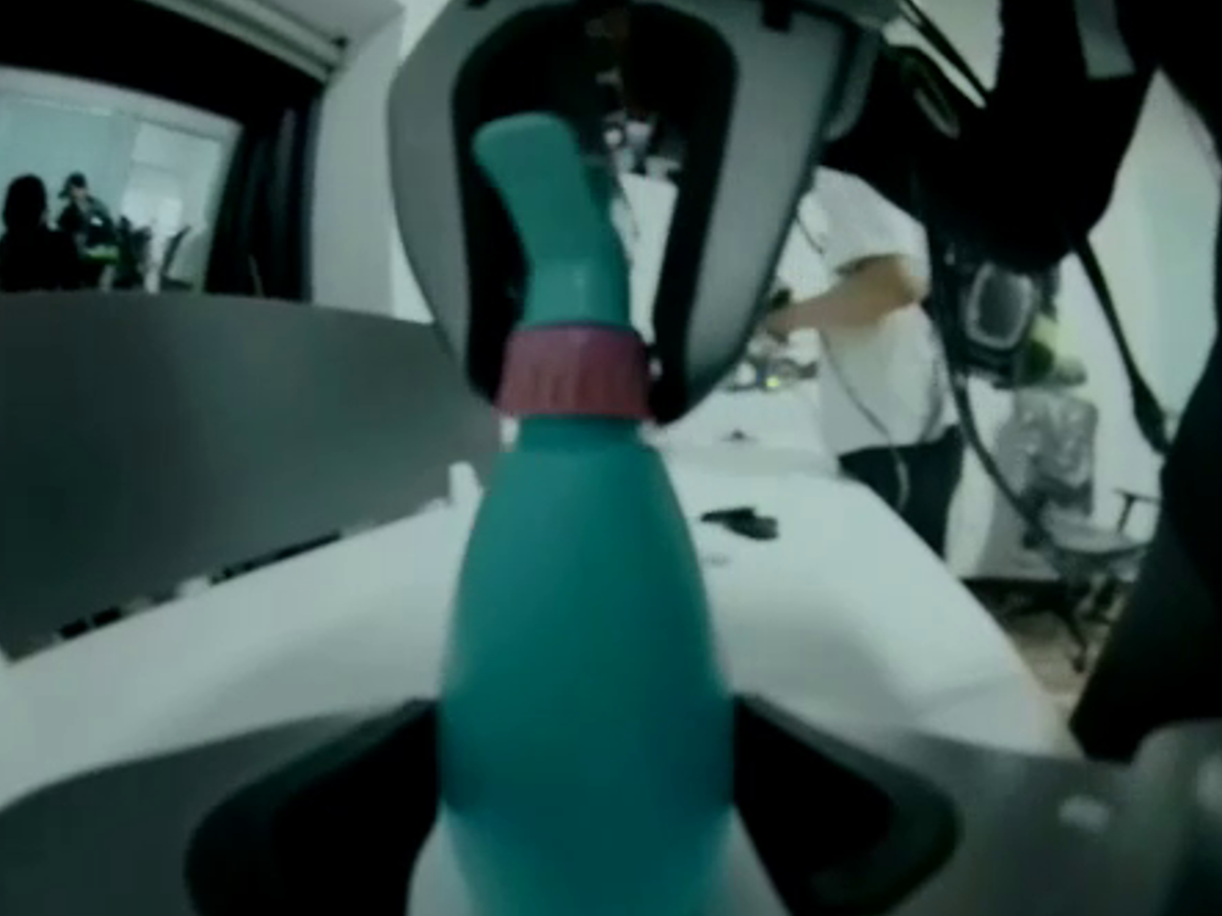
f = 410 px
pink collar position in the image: <575, 373>
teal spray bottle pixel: <580, 646>
